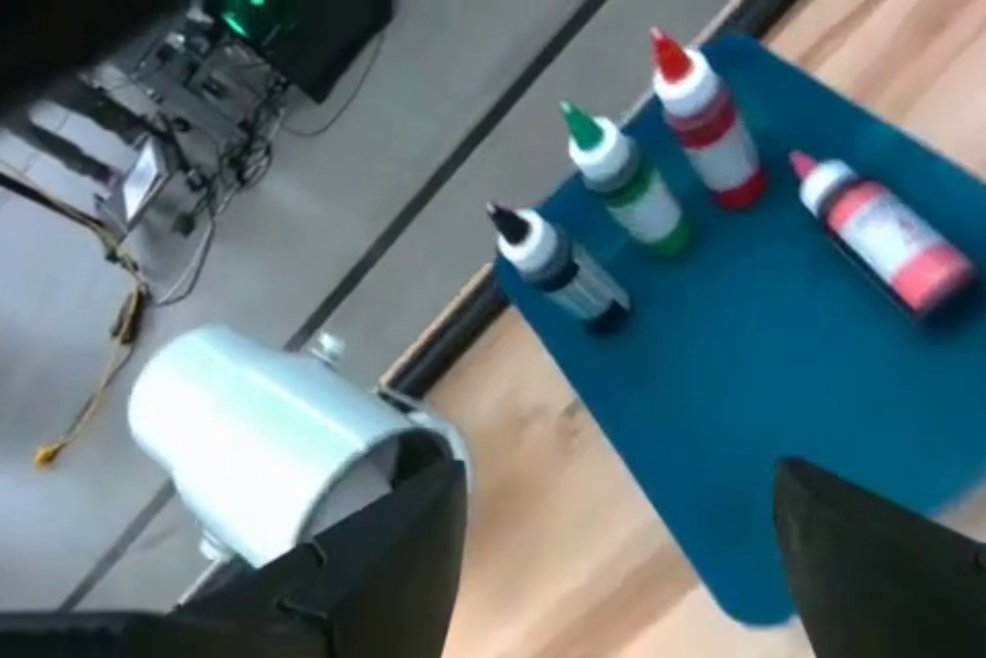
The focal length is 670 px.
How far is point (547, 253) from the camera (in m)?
0.341
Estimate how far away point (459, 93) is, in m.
2.089
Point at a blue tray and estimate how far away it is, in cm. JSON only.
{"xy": [828, 391], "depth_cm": 32.9}
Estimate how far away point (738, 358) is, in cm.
36.0
